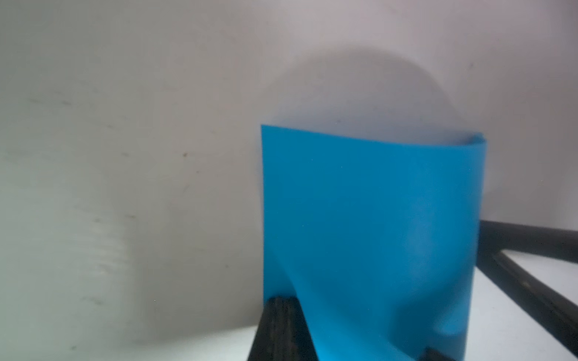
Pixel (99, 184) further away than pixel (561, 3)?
no

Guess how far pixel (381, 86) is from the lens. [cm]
8.0 centimetres

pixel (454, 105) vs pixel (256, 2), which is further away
pixel (454, 105)

